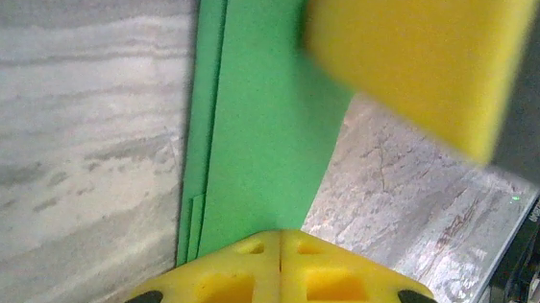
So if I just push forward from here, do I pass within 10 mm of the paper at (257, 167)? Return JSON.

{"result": false}

